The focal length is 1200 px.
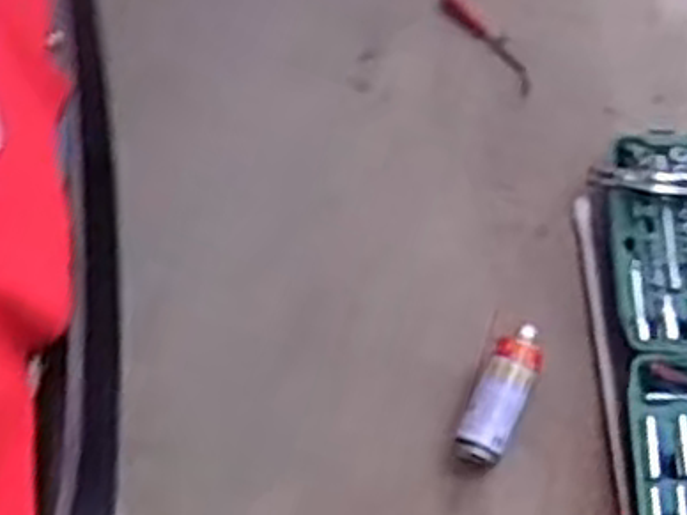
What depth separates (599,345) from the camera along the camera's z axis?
5.007 feet

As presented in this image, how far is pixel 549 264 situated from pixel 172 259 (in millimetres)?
498

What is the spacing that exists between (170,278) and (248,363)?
0.15 metres

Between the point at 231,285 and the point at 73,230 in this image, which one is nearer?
the point at 73,230

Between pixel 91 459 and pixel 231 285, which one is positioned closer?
pixel 91 459

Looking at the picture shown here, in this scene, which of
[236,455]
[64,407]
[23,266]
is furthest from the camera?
[236,455]

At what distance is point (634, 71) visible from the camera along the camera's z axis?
1712mm

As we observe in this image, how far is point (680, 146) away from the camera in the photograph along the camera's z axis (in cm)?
157.7

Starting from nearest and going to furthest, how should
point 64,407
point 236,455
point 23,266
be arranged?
point 23,266, point 64,407, point 236,455

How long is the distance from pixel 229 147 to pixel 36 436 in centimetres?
61.4

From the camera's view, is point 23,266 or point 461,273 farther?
point 461,273

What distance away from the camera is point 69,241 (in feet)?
3.85

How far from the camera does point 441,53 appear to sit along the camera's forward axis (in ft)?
5.67

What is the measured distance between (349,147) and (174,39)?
0.26 metres

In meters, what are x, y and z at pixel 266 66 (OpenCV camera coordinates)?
(-0.097, -0.253, 1.669)

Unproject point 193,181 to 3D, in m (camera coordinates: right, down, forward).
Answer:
(-0.190, -0.097, 1.641)

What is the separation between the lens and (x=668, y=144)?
5.174 ft

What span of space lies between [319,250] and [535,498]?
0.46m

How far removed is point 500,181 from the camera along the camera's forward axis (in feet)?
5.36

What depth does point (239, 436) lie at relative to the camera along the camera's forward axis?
62.57 inches

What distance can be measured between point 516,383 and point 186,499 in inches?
17.47

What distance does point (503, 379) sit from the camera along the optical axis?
1.48 m

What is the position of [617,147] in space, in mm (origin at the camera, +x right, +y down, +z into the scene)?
(363, -147, 1571)
